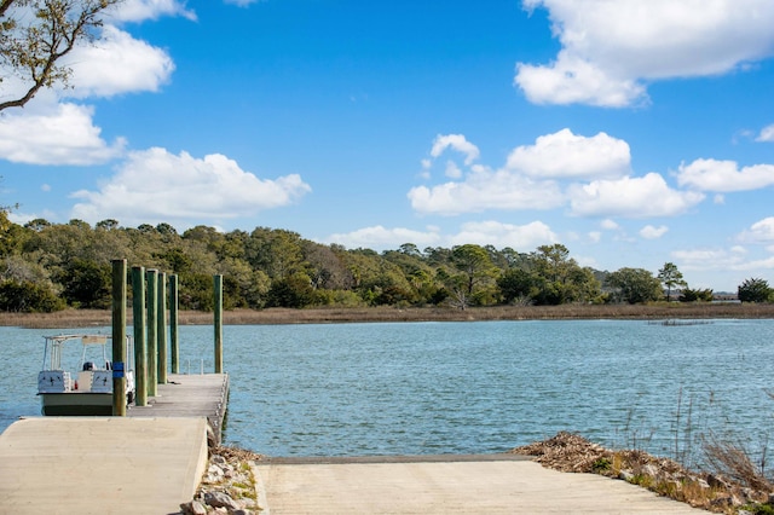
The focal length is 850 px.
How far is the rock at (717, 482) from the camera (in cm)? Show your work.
Edges: (705, 478), (729, 485)
Actual size ≈ 30.7 cm
Size in pixels = sqrt((729 - 705)^2 + (485 - 478)^2) = 25 px
Depth = focal length * actual size / size in pixels = 850 * 30.7 / 25 = 1043.8 cm
